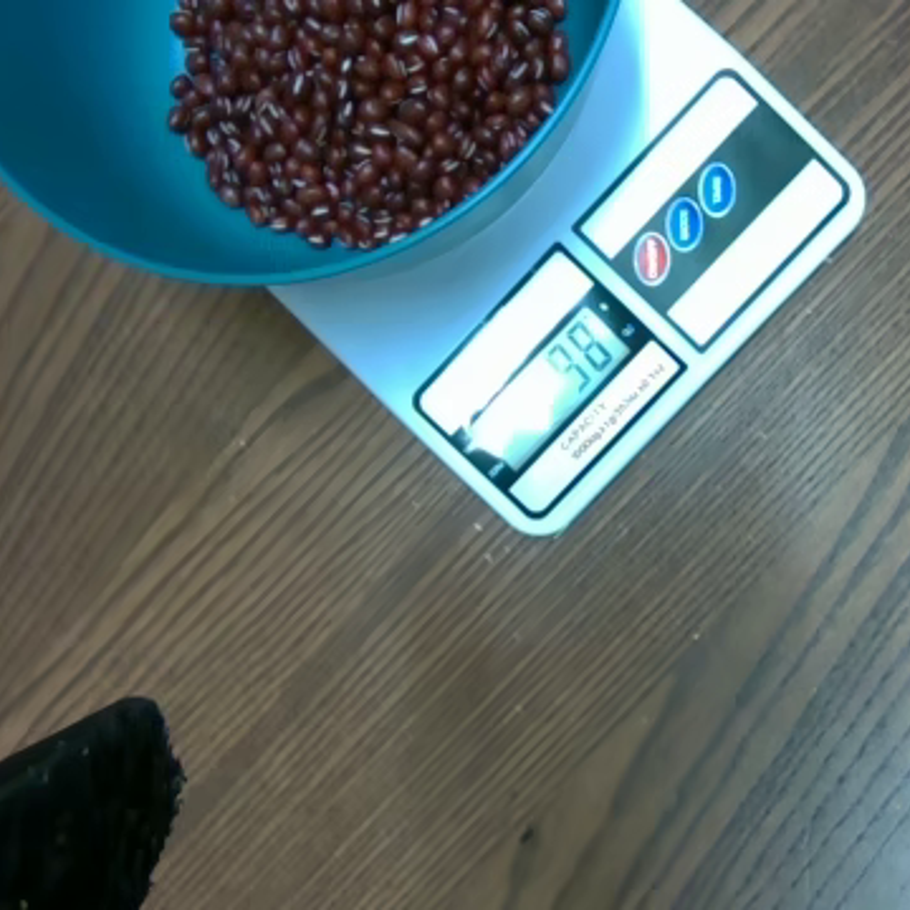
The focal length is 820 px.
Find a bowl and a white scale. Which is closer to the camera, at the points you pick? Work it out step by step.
Bowl: pixel (54, 72), depth ≈ 21.5 cm
White scale: pixel (542, 339), depth ≈ 25.4 cm
Comparison: 21.5 < 25.4
Closer: bowl
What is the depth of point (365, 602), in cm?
27.8
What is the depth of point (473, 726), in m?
0.274
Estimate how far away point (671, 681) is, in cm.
26.8
